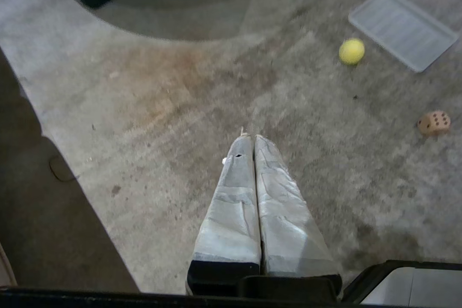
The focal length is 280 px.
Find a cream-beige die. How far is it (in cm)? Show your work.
Location: (433, 123)
Edge pixels: (428, 112), (438, 133)
Size in pixels = √((438 - 428)² + (133 - 112)²) = 23 px
Actual size ≈ 5.7 cm
Depth = focal length · actual size / size in pixels = 280 · 5.7 / 23 = 69.4 cm
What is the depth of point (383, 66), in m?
0.773
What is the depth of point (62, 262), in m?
0.636
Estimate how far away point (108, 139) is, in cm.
72.9
